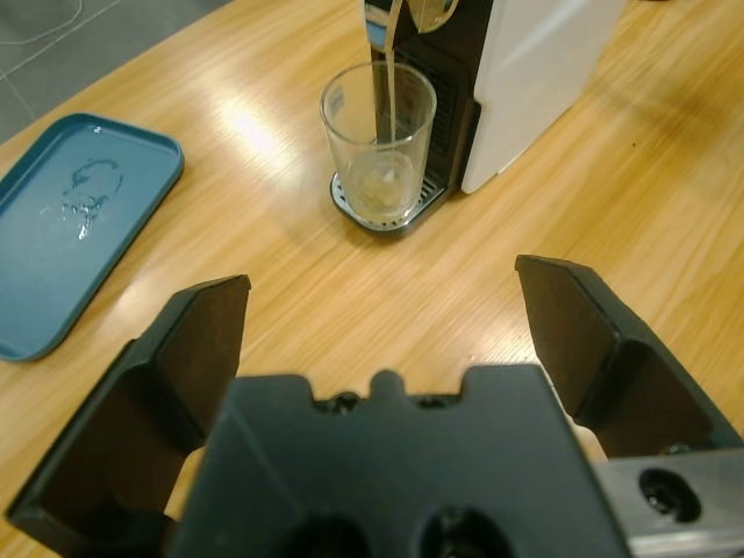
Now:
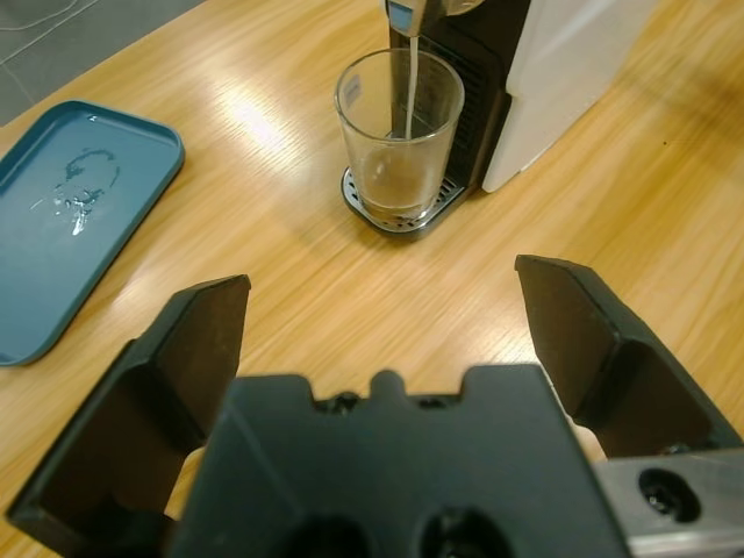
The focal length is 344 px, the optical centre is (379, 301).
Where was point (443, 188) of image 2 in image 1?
[424, 190]
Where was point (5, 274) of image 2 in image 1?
[14, 276]
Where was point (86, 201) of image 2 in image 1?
[91, 207]
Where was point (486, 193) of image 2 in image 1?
[465, 194]
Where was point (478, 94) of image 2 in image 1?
[450, 102]
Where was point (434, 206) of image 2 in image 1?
[416, 206]
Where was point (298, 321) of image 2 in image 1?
[291, 315]
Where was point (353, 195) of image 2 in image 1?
[341, 197]
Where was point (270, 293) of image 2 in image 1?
[264, 290]
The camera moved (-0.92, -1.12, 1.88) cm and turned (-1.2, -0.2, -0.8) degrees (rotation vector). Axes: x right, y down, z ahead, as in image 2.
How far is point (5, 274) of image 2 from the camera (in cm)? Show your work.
Same point in image 1: (14, 276)
Lens distortion: too large to triangulate
Estimated depth: about 28.1 cm
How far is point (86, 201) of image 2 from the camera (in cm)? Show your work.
Same point in image 1: (91, 207)
Lens distortion: small
Corrected for the turn = (91, 207) rotated by (1.2, 0.2, 0.8) degrees = (93, 195)
Parallax in x = 93 - 86 = 7 px, too small to triangulate
Estimated depth: about 30.4 cm
